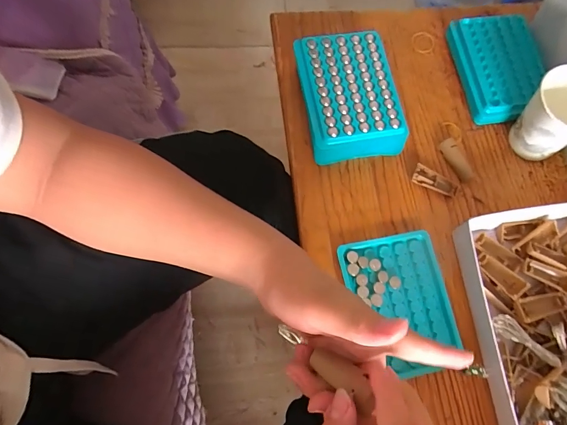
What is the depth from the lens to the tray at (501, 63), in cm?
41.1
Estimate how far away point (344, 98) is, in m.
0.358
